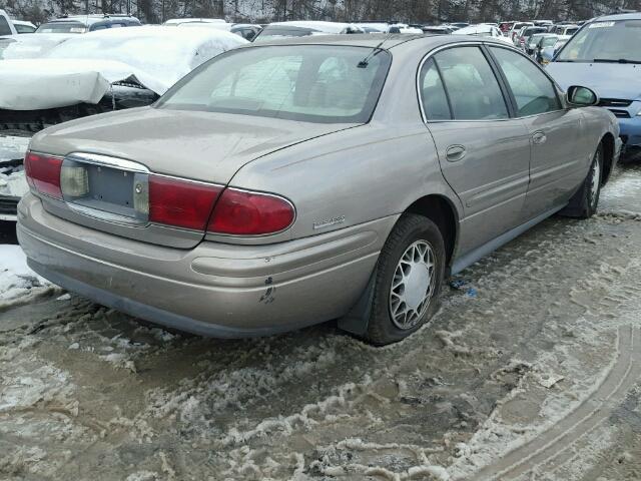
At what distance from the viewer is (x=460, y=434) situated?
8.14ft

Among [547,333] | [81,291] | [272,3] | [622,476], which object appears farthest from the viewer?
[272,3]

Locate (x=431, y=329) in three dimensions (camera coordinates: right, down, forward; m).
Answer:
(0.61, 0.49, 3.36)

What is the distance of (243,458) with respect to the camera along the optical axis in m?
2.32

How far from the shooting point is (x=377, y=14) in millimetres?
51969

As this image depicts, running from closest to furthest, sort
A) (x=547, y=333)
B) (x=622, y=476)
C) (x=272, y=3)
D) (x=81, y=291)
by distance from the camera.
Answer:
(x=622, y=476)
(x=81, y=291)
(x=547, y=333)
(x=272, y=3)

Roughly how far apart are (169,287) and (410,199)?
1.19 meters

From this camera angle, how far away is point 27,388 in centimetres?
269

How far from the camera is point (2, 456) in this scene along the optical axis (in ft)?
7.48

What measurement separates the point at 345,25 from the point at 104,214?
15.5m

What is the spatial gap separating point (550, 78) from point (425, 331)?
238 cm

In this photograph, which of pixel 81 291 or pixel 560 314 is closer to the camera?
pixel 81 291

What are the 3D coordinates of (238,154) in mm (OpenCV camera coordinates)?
(-320, -336, 2408)

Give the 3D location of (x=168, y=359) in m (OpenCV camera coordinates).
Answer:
(-0.73, 0.57, 2.96)

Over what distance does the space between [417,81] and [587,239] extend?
2.48 meters

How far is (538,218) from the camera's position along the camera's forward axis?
4.54 metres

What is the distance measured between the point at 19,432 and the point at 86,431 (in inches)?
10.2

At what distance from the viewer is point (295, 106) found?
9.96 feet

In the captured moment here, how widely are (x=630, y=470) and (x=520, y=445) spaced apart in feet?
1.31

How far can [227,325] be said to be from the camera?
243 cm

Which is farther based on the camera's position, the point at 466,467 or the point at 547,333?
the point at 547,333

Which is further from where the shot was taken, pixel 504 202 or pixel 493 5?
pixel 493 5

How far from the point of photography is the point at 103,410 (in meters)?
2.56
